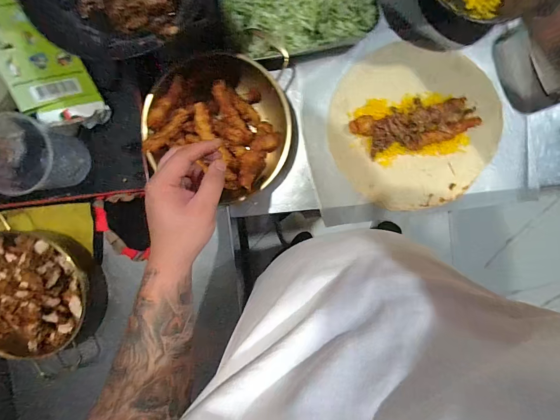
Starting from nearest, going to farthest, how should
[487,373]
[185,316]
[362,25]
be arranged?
[487,373]
[185,316]
[362,25]

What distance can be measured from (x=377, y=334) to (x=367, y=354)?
0.02 metres

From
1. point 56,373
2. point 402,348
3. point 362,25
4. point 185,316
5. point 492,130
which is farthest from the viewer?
point 56,373

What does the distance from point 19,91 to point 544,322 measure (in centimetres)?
67.8

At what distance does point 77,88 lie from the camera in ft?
1.63

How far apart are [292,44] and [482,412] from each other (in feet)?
1.53

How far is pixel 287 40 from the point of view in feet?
1.48

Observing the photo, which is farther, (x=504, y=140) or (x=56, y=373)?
(x=56, y=373)

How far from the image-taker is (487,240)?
131.7 centimetres

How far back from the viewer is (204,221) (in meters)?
0.32

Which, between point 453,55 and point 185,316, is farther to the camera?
point 453,55

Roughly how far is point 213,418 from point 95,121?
495 millimetres

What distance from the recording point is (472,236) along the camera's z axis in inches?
52.26

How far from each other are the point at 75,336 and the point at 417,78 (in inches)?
28.45

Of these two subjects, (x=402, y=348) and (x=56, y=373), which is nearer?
(x=402, y=348)

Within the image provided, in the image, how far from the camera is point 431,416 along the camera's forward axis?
17.2 centimetres

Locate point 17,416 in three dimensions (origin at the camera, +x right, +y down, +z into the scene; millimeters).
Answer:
(-468, 367, 550)

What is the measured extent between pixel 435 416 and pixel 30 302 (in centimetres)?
62.5

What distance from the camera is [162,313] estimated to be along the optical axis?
31.7cm

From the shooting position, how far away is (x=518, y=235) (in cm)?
125.5

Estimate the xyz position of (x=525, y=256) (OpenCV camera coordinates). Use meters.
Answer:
(0.992, 0.189, 1.250)

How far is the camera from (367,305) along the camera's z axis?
9.78 inches

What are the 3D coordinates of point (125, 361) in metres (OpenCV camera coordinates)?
(-0.156, 0.153, 0.312)
